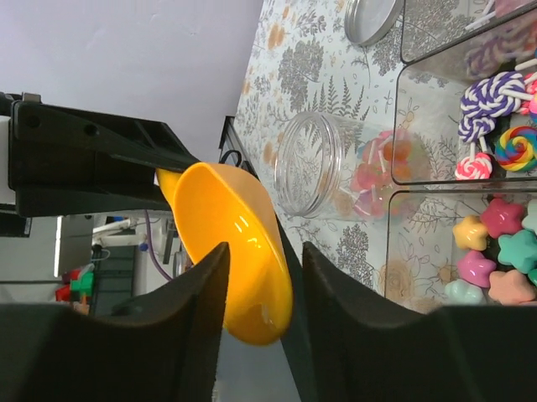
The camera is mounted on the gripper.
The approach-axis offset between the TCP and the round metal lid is 292 mm.
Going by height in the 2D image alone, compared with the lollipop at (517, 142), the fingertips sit lower.
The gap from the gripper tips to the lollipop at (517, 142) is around 165 mm.
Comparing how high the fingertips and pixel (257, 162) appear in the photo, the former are lower.
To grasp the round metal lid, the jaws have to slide right.
